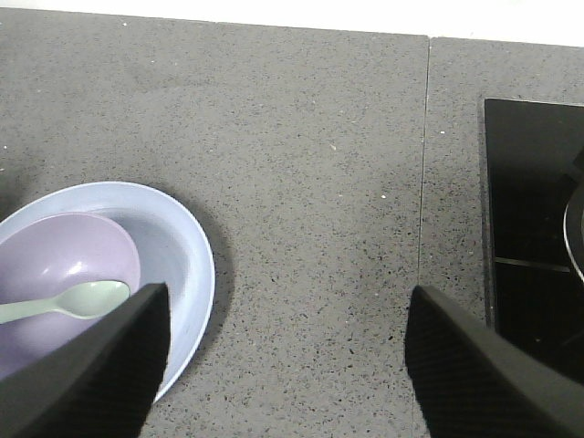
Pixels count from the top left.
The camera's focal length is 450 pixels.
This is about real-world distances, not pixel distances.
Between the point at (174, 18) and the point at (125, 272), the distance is 0.39 metres.
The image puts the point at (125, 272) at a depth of 0.39 metres.
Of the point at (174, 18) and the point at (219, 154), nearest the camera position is the point at (219, 154).
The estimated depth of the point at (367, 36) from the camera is 0.57 metres.
